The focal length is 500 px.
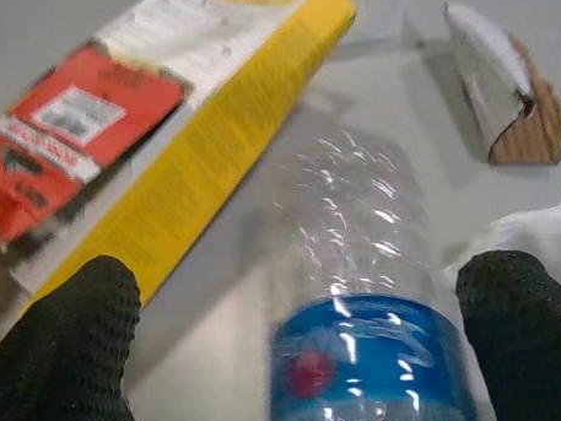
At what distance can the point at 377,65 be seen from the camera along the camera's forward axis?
0.832 feet

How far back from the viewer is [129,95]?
16.2cm

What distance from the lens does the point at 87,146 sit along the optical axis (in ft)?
0.487

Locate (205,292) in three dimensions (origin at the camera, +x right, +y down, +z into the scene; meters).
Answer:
(-0.026, 0.028, 0.169)

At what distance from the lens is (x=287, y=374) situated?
4.17 inches

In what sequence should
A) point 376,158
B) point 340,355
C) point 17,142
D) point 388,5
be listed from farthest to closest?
1. point 388,5
2. point 376,158
3. point 17,142
4. point 340,355

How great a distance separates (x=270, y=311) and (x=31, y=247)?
0.245 ft

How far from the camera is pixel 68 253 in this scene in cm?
14.0

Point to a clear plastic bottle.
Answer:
[370, 352]

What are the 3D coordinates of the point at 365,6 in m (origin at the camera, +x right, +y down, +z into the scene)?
(0.042, -0.102, 0.259)

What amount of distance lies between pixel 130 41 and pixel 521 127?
14.7cm

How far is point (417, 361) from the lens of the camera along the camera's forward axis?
0.099m

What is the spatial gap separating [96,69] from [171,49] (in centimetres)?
2.7

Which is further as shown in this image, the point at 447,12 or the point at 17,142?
the point at 447,12

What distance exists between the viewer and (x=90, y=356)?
71 mm

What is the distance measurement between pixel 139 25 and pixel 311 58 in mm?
67

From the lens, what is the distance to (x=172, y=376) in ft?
0.485

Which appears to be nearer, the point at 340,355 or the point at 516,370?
the point at 516,370
